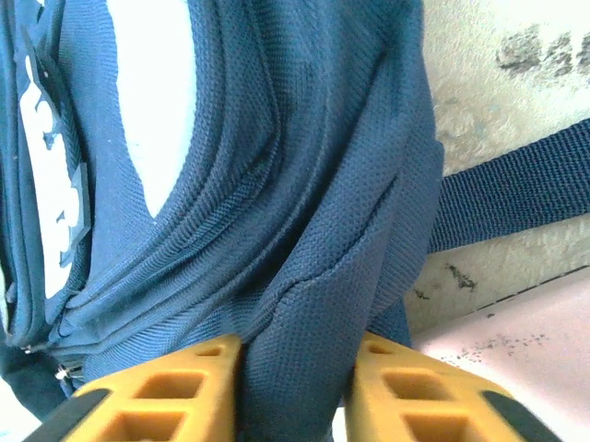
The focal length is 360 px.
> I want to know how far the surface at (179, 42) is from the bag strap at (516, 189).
About 10.1 cm
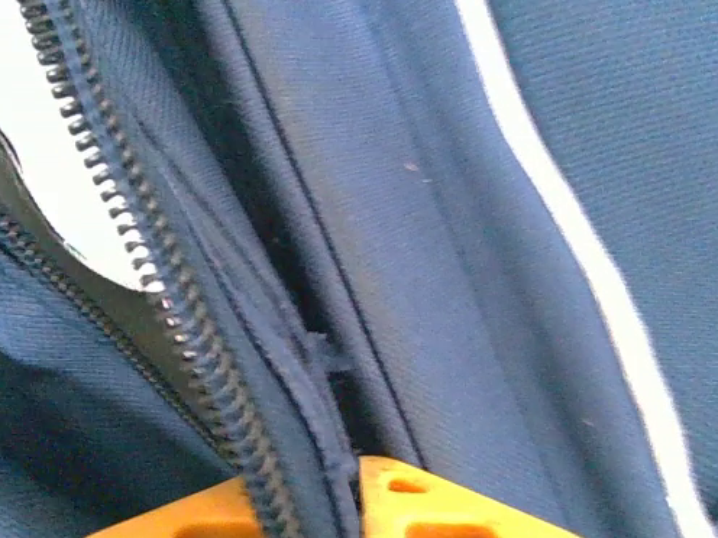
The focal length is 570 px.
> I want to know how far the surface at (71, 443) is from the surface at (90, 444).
About 0.3 cm
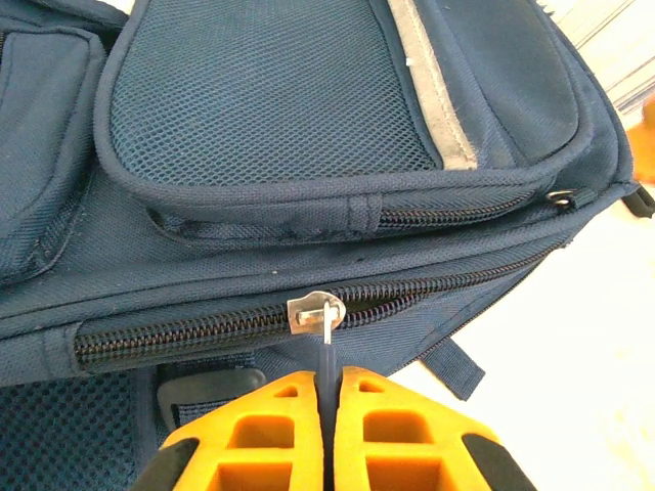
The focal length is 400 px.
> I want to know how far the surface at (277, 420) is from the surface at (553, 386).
About 29.3 cm
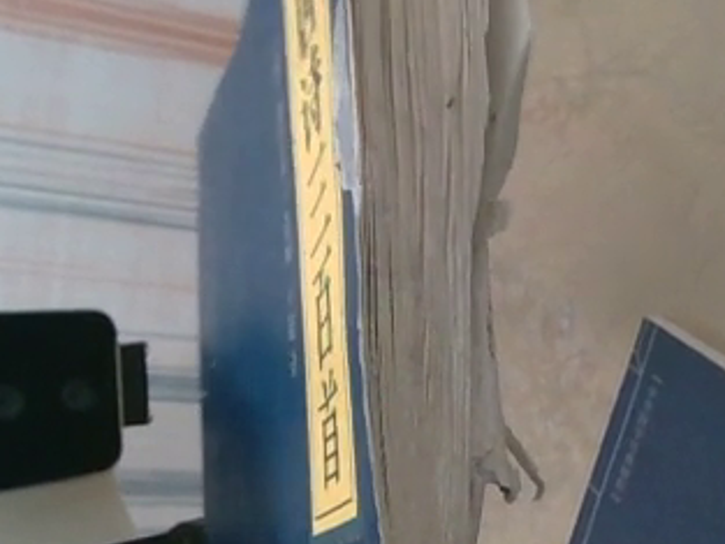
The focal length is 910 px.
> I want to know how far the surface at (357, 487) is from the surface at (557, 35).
About 34.0 cm
